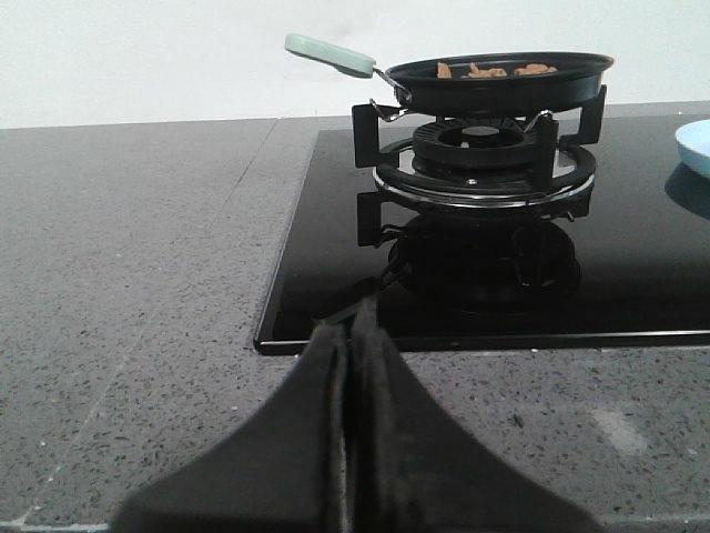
**Question:** Work out how far the spot at x=284, y=268 is from the camera's viewpoint. [cm]
**Answer:** 32.4

**Question:** Work out how far the spot at x=226, y=188 is from the camera's viewpoint. [cm]
**Answer:** 47.0

**Question:** Work out how far the spot at x=63, y=488 is from the camera's viewpoint. [cm]
**Answer:** 18.8

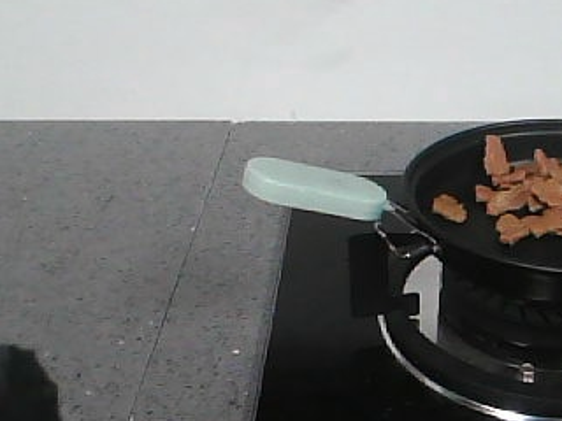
**Question:** Work out how far the spot at x=397, y=262 is from the camera's viewpoint. [cm]
**Answer:** 45.2

**Question:** Work out how far the spot at x=299, y=9 is from the camera's viewpoint. [cm]
**Answer:** 66.6

**Question:** Work out how far the spot at x=422, y=306 is from the camera's viewpoint. [cm]
**Answer:** 45.0

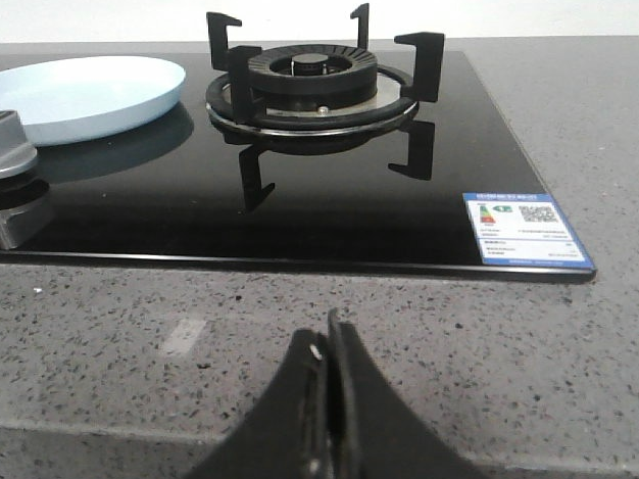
**Question:** Work out how far the spot at x=571, y=15 is from the camera's viewpoint. [cm]
**Answer:** 63.2

**Question:** Work out how far the spot at x=244, y=76 is from the camera's viewpoint. [cm]
**Answer:** 34.1

**Question:** Work out how far the spot at x=106, y=87 is from the camera's viewpoint. [cm]
**Answer:** 44.6

